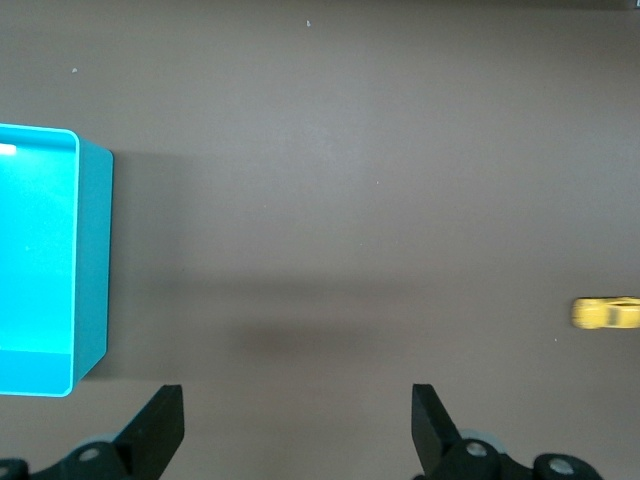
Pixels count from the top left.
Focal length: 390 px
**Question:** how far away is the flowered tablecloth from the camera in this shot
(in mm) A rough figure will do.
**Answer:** No flowered tablecloth visible.

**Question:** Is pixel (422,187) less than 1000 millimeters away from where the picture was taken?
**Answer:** Yes.

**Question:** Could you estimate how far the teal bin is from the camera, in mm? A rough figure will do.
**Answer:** 496

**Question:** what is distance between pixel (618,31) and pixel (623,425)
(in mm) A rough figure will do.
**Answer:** 608

